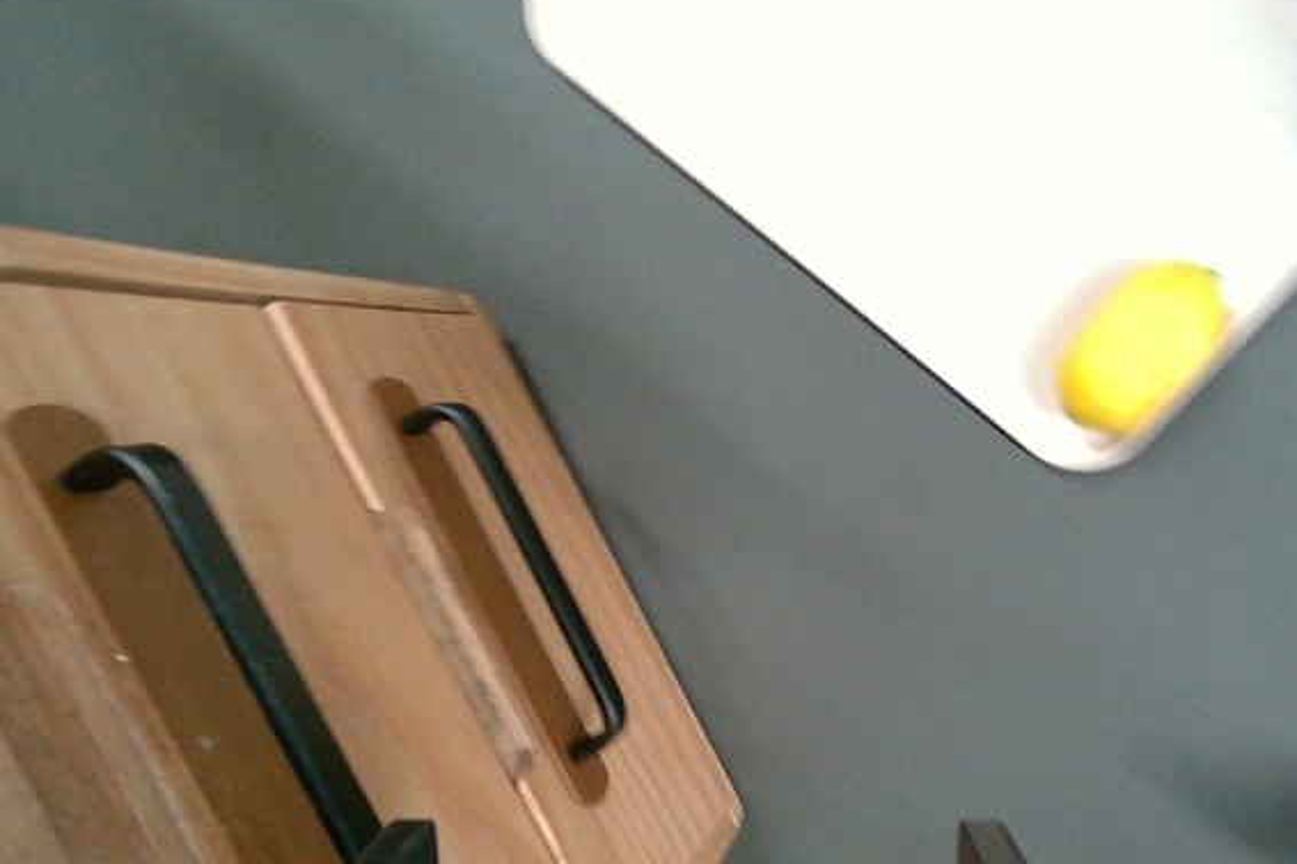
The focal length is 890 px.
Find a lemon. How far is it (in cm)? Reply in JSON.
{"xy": [1158, 328], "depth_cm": 37.2}
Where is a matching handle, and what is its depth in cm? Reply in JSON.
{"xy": [436, 413], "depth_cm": 38.3}
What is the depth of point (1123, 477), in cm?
43.1
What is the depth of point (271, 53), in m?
0.513
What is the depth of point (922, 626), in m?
0.476
